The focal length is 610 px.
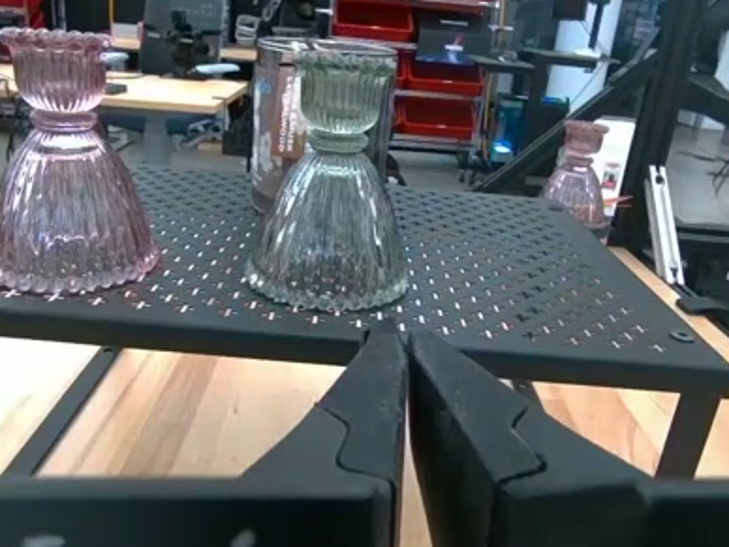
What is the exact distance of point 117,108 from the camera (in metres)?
1.849

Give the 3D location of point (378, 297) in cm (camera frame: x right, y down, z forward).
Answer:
(0.5, 0.9, 23.4)

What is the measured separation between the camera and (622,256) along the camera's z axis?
73.6cm

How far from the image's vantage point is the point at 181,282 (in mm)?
239

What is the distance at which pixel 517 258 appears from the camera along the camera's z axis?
0.980 ft

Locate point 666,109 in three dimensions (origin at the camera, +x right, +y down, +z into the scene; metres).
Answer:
(0.347, -0.188, 0.698)

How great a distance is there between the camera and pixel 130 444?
13.78 inches

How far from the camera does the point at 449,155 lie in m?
4.373

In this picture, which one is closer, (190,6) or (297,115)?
(297,115)

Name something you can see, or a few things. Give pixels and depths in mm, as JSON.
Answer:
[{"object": "pink-purple holder", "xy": [62, 166], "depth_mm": 219}, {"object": "green holder", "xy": [331, 185], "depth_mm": 231}]

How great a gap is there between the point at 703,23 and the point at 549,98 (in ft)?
11.689

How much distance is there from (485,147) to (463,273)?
4178 mm

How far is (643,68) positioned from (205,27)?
2238mm

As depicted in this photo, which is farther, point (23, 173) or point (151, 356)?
point (151, 356)

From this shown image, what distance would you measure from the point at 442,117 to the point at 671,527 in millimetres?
4348

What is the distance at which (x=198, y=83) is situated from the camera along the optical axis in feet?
7.553

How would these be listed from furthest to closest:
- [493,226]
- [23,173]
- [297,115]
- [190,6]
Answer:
[190,6] → [493,226] → [297,115] → [23,173]

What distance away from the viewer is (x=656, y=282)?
669 millimetres
